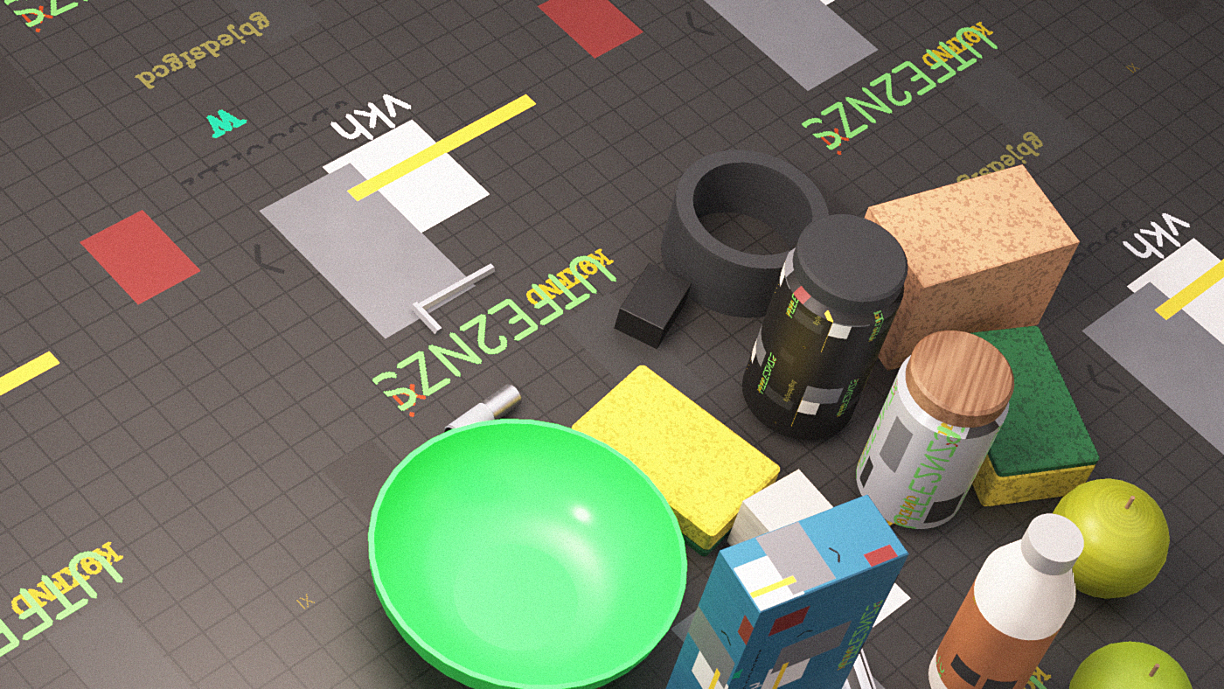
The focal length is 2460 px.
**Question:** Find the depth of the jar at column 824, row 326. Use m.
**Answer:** ~1.39 m.

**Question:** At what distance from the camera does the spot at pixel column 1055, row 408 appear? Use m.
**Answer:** ~1.48 m.

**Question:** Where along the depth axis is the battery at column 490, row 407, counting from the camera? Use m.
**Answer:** ~1.43 m.

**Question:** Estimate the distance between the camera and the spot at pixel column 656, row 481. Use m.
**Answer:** ~1.41 m.

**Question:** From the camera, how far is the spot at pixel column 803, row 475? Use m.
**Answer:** ~1.41 m.

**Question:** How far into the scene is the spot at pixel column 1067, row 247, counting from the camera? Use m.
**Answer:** ~1.51 m.

